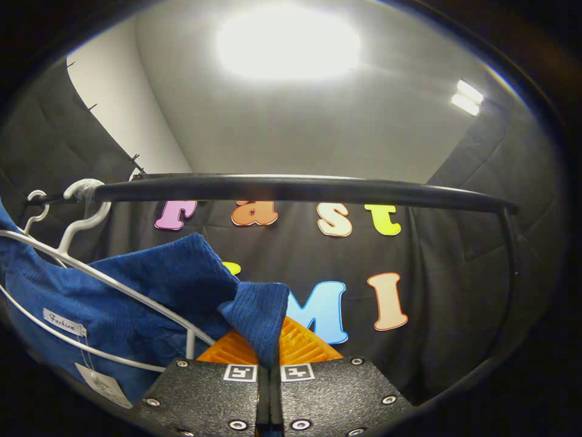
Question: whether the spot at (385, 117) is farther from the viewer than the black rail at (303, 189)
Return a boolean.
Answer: true

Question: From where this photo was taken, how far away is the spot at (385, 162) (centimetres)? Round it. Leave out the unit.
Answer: 225

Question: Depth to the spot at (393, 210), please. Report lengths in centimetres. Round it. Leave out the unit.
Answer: 97

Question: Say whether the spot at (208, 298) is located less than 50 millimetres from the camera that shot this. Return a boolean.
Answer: false

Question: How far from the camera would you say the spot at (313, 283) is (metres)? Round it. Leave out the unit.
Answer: 0.70

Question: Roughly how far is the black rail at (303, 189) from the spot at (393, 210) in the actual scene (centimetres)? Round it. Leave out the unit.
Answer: 102

